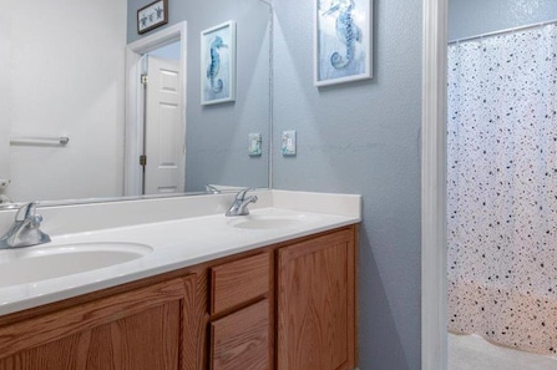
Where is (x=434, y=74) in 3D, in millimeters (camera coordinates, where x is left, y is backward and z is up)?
(-596, -1372, 429)

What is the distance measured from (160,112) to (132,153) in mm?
221

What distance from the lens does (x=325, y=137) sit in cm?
170

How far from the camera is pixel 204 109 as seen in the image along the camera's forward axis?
1.65m

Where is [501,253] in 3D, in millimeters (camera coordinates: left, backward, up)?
(-1316, -2203, -398)

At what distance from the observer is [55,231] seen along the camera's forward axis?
3.57 ft

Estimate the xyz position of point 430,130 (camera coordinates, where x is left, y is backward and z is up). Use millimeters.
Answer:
(-583, -1389, 214)

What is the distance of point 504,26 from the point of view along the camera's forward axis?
89.5 inches

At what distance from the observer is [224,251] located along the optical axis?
0.96 metres

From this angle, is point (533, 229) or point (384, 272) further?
point (533, 229)

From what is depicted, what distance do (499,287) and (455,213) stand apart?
0.47 metres

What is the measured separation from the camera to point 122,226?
1.26 m

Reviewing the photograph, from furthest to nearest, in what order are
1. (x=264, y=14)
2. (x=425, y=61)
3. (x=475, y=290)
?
(x=475, y=290) → (x=264, y=14) → (x=425, y=61)

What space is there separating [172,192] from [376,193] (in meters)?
0.86

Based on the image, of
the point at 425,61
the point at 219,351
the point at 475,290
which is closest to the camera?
the point at 219,351

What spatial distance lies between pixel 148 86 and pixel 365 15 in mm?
967

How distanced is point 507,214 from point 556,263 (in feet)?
1.08

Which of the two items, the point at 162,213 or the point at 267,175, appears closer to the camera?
the point at 162,213

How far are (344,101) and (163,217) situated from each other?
94cm

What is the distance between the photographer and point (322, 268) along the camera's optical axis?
1.38 metres

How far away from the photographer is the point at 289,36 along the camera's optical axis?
1.80 m

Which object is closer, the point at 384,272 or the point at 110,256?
the point at 110,256

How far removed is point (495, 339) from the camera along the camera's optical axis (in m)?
2.18
